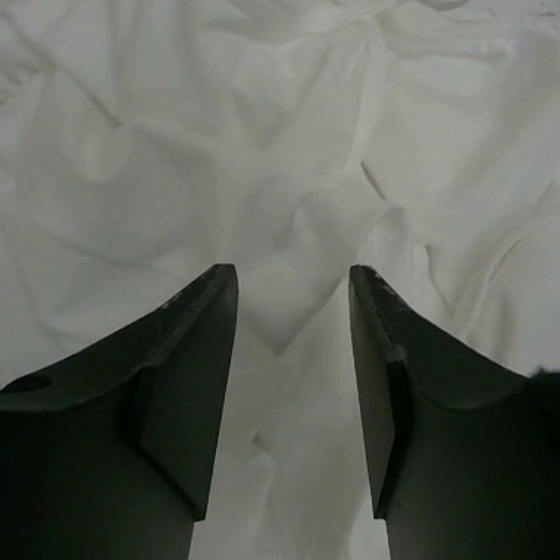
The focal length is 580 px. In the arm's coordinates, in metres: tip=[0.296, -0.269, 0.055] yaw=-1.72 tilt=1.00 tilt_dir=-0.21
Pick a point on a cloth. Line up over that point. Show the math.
Cloth: at (225, 85)
Where the gripper would land: (282, 279)
Offset right in the image ≈ -0.019 m
Offset up in the image ≈ 0.067 m
Image right, in the arm's axes = (cos(yaw), sin(yaw)) = (cos(-1.72), sin(-1.72)) = (-0.149, -0.989)
Image up, in the arm's axes = (-sin(yaw), cos(yaw)) = (0.989, -0.149)
Move = offset right × image right + offset up × image up = -0.019 × (-0.149, -0.989) + 0.067 × (0.989, -0.149) = (0.069, 0.009) m
Goal = tip + move = (0.296, -0.269) + (0.069, 0.009) = (0.365, -0.260) m
Distance to move = √(0.069² + 0.009²) = 0.070 m
Lined up before moving (within 0.02 m)? 0.070 ≥ 0.02, so no
